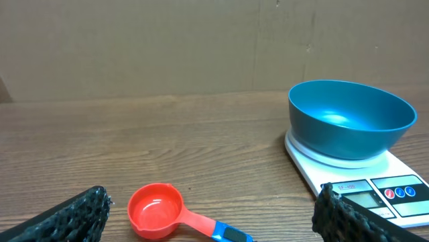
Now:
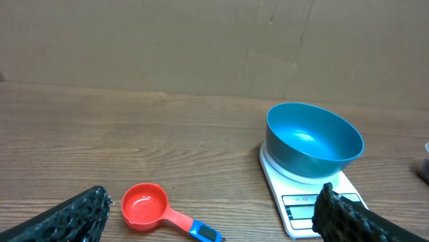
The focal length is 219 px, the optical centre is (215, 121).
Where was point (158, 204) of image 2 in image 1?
[172, 206]
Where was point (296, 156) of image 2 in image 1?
[331, 135]
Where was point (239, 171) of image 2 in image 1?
[264, 164]
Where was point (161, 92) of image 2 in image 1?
[170, 95]
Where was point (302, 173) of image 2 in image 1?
[342, 156]
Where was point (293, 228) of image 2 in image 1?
hidden
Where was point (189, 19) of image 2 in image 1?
[190, 13]
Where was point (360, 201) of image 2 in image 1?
[422, 183]
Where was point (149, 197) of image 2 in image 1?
[161, 200]
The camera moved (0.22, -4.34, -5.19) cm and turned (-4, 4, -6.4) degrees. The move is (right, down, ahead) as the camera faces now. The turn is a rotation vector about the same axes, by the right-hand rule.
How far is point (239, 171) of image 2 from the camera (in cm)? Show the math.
In image 1: (264, 164)
Lens distortion: small
With the camera's turn undone = (264, 164) rotated by (4, -4, 6.4) degrees = (244, 152)
Parallax in y = 152 − 171 = -19 px
Pixels from centre = 152 − 121 = 31 px
Depth = (focal length × move down − pixels from centre × move ahead) / parallax = (219 × (-4.34) − 31 × (-5.19)) / (-19) = (-950.46 − (-160.89)) / (-19) = -789.57 / (-19) = 41.6 cm
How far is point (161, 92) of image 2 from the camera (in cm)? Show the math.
In image 1: (170, 95)
Lens distortion: small
With the camera's turn undone = (170, 95) rotated by (4, -4, 6.4) degrees = (157, 73)
Parallax in y = 73 − 92 = -19 px
Pixels from centre = 73 − 121 = -48 px
Depth = (focal length × move down − pixels from centre × move ahead) / parallax = (219 × (-4.34) − (-48) × (-5.19)) / (-19) = (-950.46 − 249.12) / (-19) = -1199.58 / (-19) = 63.1 cm
